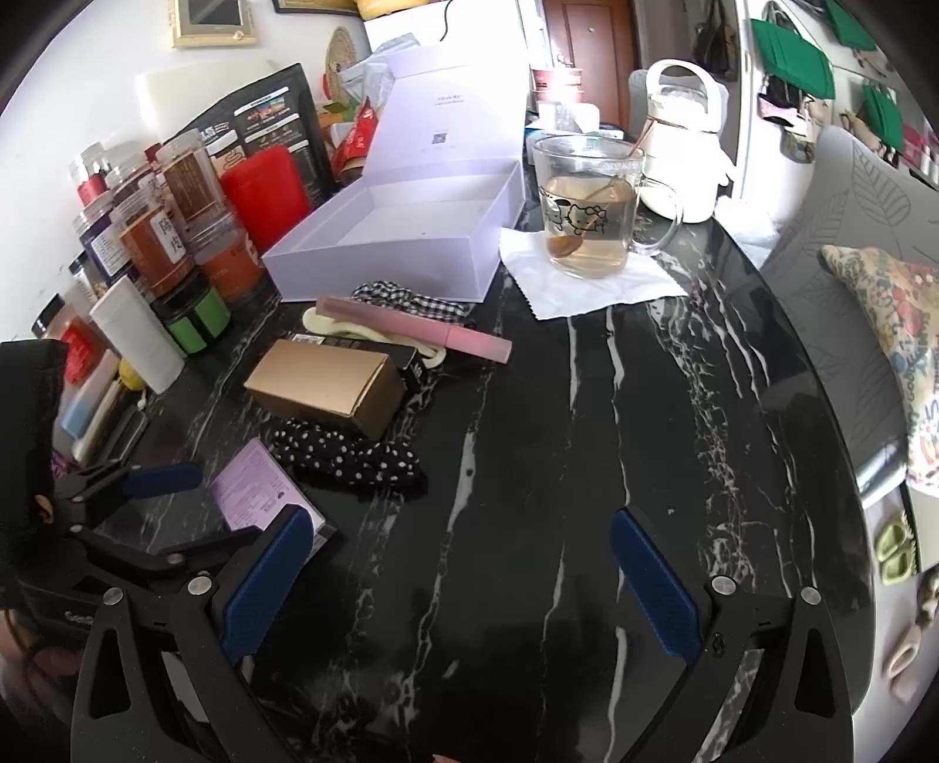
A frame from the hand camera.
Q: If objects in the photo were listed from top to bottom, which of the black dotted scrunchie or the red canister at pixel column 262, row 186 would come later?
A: the black dotted scrunchie
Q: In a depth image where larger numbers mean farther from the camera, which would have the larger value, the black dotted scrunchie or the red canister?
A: the red canister
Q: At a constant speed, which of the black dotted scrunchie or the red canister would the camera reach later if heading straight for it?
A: the red canister
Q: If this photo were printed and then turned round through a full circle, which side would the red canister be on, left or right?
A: left
